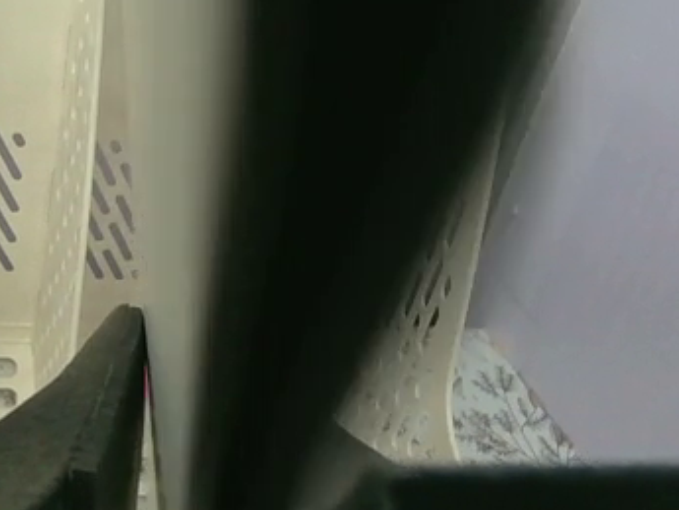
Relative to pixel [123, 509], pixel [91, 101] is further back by 243 millimetres.
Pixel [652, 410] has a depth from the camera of 485 millimetres.
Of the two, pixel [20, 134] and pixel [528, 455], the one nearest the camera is pixel [20, 134].
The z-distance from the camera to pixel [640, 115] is 487 millimetres.
